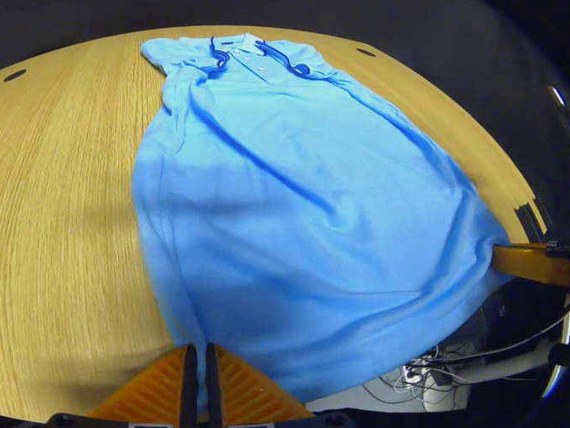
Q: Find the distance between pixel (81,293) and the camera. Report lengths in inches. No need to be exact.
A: About 5 in.
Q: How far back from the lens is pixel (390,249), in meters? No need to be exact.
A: About 0.20 m.
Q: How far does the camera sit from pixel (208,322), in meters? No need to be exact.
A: About 0.14 m.
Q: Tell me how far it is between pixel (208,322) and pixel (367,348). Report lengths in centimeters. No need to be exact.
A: About 10 cm.
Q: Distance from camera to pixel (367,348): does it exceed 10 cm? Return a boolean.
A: True
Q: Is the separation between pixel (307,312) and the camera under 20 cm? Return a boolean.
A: True
